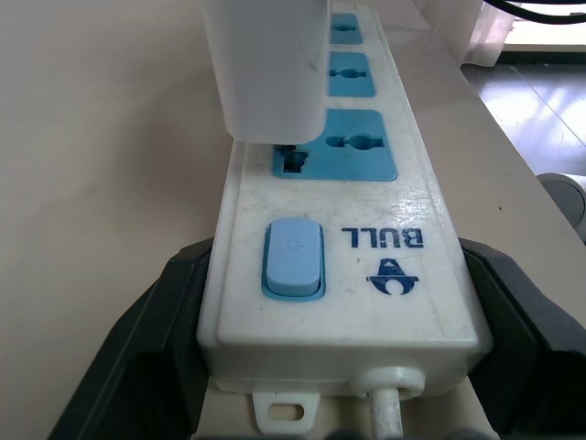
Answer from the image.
Find the distance between the switch at [293, 258] and the camera. 76 mm
I want to know how far the power strip at [365, 238] is from the camera. 83 mm
Distance from camera to the surface at [261, 53]: does it exceed 90 mm? (Y/N) N
